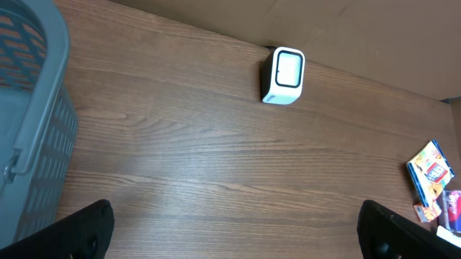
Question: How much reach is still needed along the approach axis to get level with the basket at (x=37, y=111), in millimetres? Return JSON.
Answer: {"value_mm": 111}

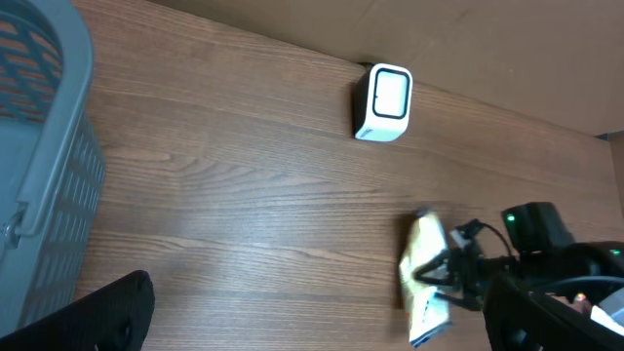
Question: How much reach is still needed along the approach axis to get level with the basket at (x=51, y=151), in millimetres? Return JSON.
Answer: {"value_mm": 110}

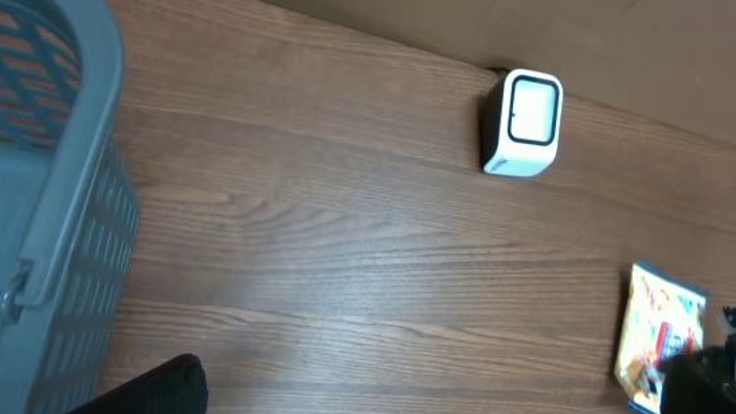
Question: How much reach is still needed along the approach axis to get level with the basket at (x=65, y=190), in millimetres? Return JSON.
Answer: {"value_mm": 110}

